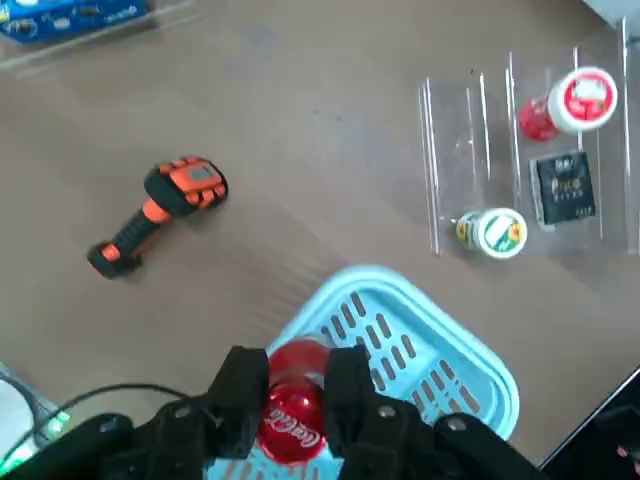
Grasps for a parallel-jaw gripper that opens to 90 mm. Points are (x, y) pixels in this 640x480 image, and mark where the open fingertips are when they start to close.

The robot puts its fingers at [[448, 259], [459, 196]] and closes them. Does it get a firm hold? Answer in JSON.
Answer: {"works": false, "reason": "misses"}

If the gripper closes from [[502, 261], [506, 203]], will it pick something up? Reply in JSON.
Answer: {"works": true}

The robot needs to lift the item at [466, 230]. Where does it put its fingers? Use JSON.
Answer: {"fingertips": [[487, 264], [496, 200]]}

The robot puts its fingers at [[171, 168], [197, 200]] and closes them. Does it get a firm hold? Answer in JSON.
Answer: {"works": false, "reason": "too_narrow"}

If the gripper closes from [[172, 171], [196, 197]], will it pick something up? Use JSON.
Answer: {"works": false, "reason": "too_narrow"}

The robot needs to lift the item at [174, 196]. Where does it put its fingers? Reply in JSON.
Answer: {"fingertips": [[160, 160], [209, 208]]}

